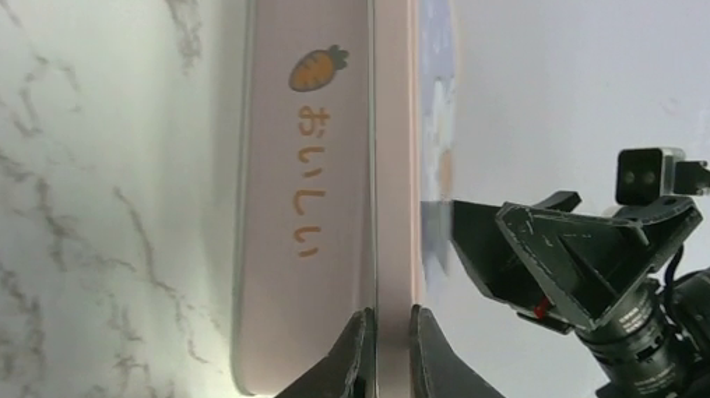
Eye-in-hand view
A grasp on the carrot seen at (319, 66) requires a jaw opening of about 1.3 cm.
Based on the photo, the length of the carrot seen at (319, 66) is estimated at 2.1 cm.
